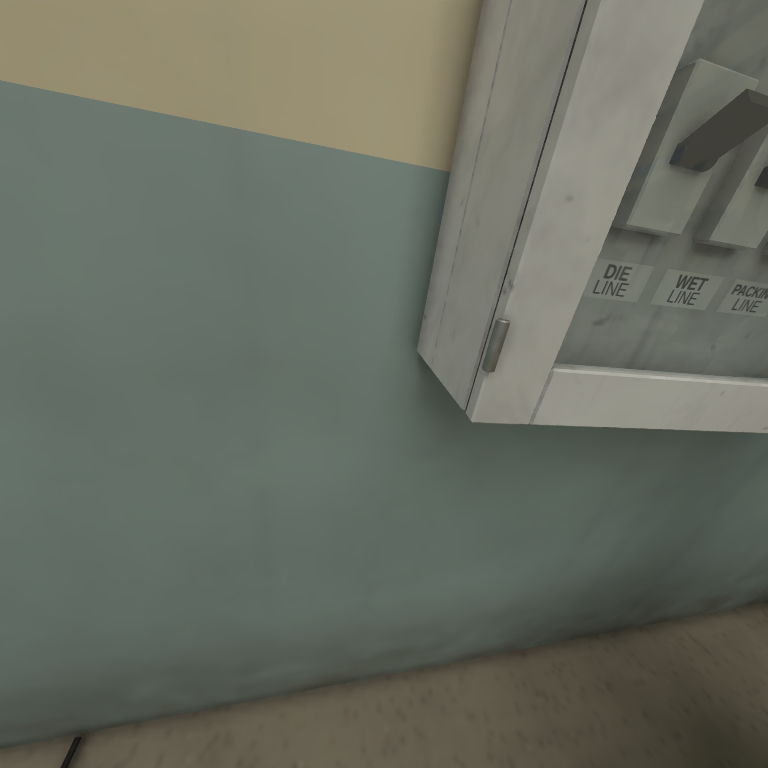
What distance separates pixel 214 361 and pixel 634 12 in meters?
0.419

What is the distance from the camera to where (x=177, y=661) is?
0.636 meters

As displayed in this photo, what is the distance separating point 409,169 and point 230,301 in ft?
0.772

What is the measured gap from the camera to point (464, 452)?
50.5 centimetres

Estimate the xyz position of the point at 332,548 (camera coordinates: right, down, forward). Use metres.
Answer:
(-0.096, 0.308, 0.558)

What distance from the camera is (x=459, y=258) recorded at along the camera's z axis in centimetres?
28.3

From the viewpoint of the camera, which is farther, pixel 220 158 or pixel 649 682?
pixel 649 682

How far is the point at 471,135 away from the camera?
267 mm

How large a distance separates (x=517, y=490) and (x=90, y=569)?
738 millimetres

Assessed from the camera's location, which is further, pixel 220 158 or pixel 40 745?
pixel 40 745

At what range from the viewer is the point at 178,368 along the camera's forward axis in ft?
1.159

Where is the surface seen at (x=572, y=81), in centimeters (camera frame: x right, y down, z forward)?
(10.1, -16.2, 16.0)

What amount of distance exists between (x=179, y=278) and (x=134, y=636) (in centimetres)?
70.0

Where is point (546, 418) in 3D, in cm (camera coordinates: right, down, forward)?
(14.2, 3.0, 26.0)

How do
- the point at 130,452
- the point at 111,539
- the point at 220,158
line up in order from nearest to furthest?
the point at 220,158 → the point at 130,452 → the point at 111,539

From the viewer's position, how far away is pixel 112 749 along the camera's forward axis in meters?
0.687

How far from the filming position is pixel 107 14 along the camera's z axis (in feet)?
0.733

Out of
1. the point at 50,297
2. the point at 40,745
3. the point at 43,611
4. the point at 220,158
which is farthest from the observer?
the point at 40,745

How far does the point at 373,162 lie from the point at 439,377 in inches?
8.87

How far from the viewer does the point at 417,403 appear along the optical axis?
0.440 metres

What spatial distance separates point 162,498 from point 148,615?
1.000 ft

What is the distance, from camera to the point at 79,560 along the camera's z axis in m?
0.460

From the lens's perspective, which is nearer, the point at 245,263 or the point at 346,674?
the point at 245,263
